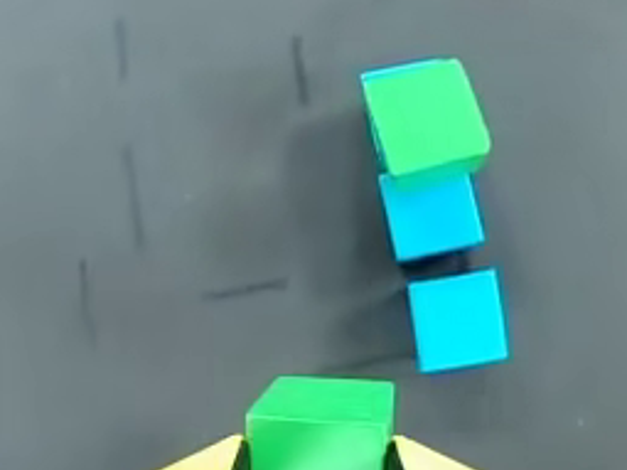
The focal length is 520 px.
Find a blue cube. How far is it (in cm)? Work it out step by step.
Location: (458, 321)
Edges: (451, 280), (465, 365)
Span in pixels = sqrt((465 - 451)^2 + (365 - 280)^2) = 86 px
Actual span ≈ 2.9 cm
Distance = focal length * actual span / span in pixels = 520 * 2.9 / 86 = 17.5 cm
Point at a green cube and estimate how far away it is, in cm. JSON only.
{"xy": [318, 431], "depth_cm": 10.3}
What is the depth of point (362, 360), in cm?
19.8
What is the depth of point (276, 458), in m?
0.10
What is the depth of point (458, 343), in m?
0.16
